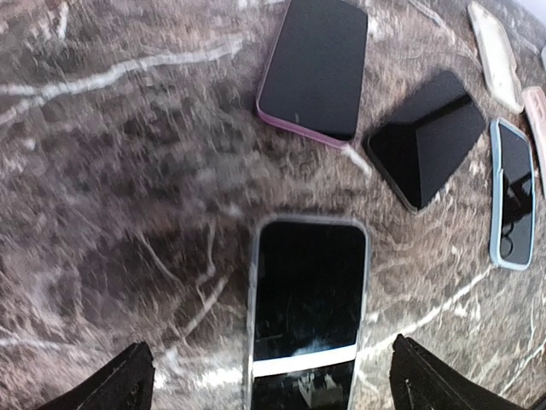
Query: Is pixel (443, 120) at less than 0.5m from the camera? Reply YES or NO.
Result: YES.
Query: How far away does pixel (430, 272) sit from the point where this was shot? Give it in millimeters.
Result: 201mm.
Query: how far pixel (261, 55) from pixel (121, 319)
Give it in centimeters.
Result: 19.9cm.
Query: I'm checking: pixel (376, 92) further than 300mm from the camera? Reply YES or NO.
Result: NO.
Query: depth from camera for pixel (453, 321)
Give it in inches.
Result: 8.0in.
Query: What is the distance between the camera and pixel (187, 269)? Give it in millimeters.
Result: 166mm.
